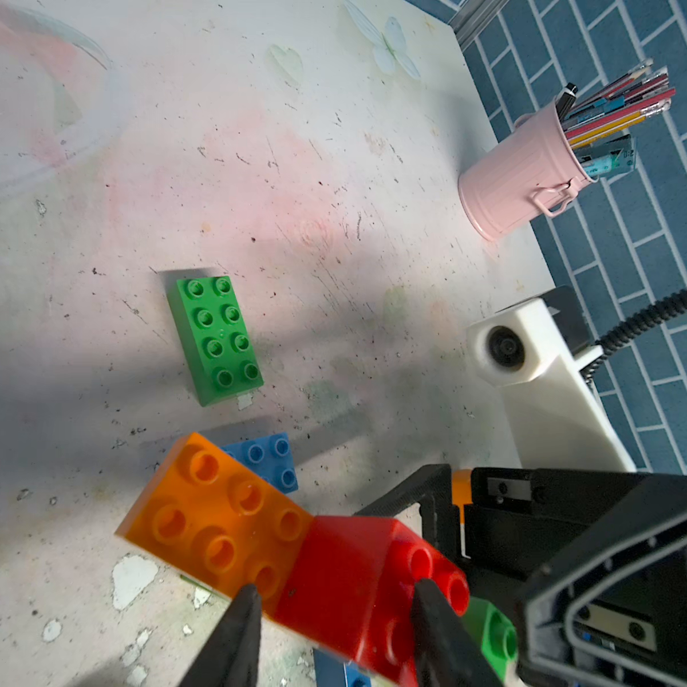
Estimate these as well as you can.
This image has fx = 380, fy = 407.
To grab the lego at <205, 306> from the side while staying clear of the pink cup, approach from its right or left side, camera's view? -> left
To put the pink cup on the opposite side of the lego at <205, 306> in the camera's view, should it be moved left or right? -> left
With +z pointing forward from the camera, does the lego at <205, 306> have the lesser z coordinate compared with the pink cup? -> yes
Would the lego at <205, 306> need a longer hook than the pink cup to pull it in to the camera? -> no
